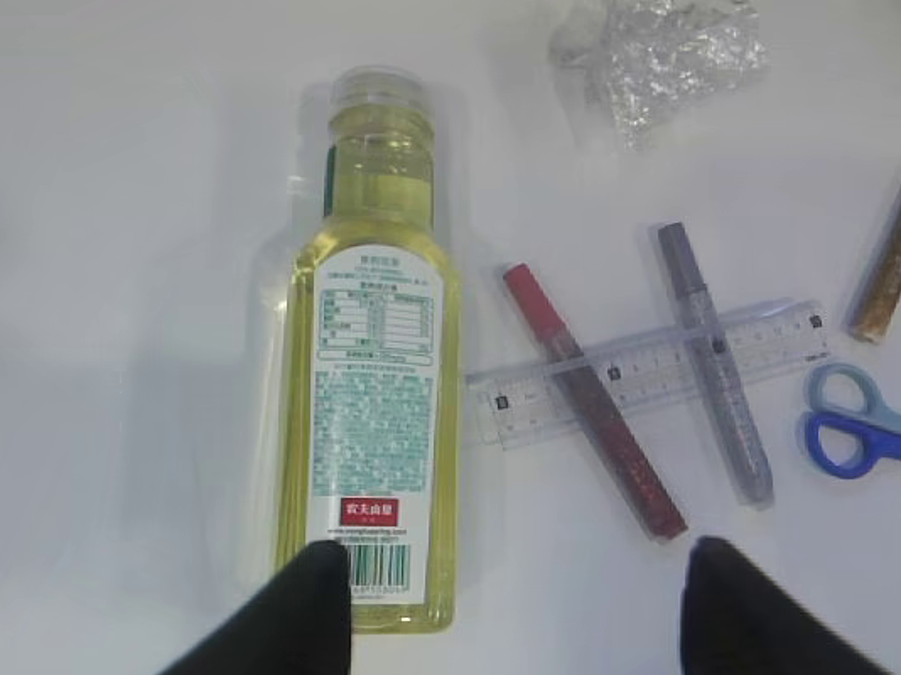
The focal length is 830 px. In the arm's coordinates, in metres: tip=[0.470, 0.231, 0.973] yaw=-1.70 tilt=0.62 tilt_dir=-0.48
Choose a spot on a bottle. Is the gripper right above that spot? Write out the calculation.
Bottle: at (373, 375)
Going straight down, the gripper lands at: (399, 573)
Error right in the picture ≈ -0.010 m
Error up in the picture ≈ 0.063 m
Picture right, in the arm's axes = (cos(yaw), sin(yaw)) = (cos(-1.70), sin(-1.70)) = (-0.129, -0.992)
Picture up, in the arm's axes = (-sin(yaw), cos(yaw)) = (0.992, -0.129)
Move = error right × picture right + error up × picture up = -0.010 × (-0.129, -0.992) + 0.063 × (0.992, -0.129) = (0.064, 0.002) m
Goal = tip + move = (0.470, 0.231) + (0.064, 0.002) = (0.534, 0.233) m
Length of the move = √(0.064² + 0.002²) = 0.064 m
Lined up (within 0.02 m)? 0.064 ≥ 0.02, so no
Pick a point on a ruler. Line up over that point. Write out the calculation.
Ruler: at (515, 405)
Going straight down, the gripper lands at: (399, 573)
Error right in the picture ≈ 0.050 m
Error up in the picture ≈ 0.064 m
Picture right, in the arm's axes = (cos(yaw), sin(yaw)) = (cos(-1.70), sin(-1.70)) = (-0.129, -0.992)
Picture up, in the arm's axes = (-sin(yaw), cos(yaw)) = (0.992, -0.129)
Move = error right × picture right + error up × picture up = 0.050 × (-0.129, -0.992) + 0.064 × (0.992, -0.129) = (0.057, -0.058) m
Goal = tip + move = (0.470, 0.231) + (0.057, -0.058) = (0.527, 0.173) m
Length of the move = √(0.057² + (-0.058)²) = 0.081 m
Lined up before the move (within 0.02 m)? 0.081 ≥ 0.02, so no
